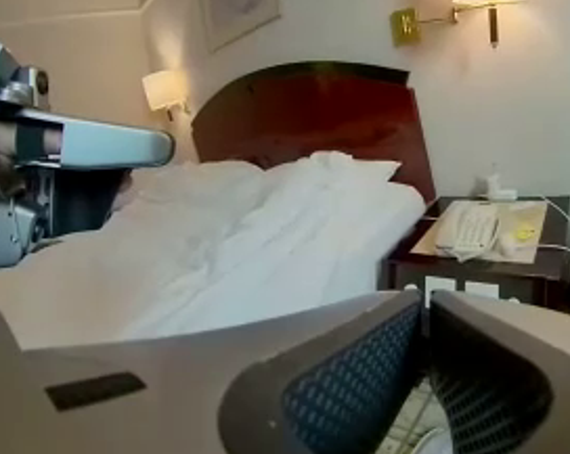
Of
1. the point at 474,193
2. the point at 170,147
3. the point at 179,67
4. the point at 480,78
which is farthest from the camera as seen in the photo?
the point at 179,67

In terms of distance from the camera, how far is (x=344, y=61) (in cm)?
121.9

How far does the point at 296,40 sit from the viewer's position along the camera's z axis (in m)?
1.382

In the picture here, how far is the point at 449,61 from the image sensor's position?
0.873 m

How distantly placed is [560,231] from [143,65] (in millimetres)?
3523

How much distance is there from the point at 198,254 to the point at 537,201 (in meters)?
1.091

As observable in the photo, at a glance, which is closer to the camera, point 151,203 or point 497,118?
point 497,118

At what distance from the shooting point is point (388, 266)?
92.8 cm

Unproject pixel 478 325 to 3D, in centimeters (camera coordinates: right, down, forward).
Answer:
(4.9, 3.0, 7.8)

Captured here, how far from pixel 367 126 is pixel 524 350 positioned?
1.311 m

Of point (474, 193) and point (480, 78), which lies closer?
point (480, 78)

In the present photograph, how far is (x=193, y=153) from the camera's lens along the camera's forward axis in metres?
2.766

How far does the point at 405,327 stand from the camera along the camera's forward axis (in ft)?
0.323

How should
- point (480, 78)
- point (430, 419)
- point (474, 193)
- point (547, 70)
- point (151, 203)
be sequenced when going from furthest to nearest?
point (151, 203) > point (474, 193) > point (430, 419) > point (480, 78) > point (547, 70)

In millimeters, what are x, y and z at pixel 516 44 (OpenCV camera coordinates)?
(676, -541, 671)

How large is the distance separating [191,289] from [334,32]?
1095 millimetres

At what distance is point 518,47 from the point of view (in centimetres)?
66.9

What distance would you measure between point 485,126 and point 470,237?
433 millimetres

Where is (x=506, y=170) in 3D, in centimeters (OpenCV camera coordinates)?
(74.9, -16.3, 90.8)

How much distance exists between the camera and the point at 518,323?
0.234ft

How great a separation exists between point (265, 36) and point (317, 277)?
4.344 ft

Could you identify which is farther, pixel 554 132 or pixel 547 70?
pixel 554 132

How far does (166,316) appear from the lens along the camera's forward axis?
2.581 ft
